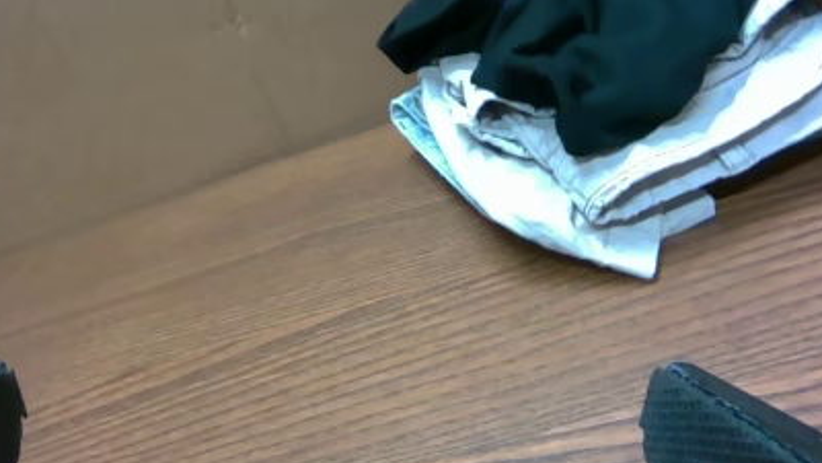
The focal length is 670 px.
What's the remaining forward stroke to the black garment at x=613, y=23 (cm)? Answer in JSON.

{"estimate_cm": 30}

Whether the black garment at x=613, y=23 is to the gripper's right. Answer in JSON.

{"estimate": true}

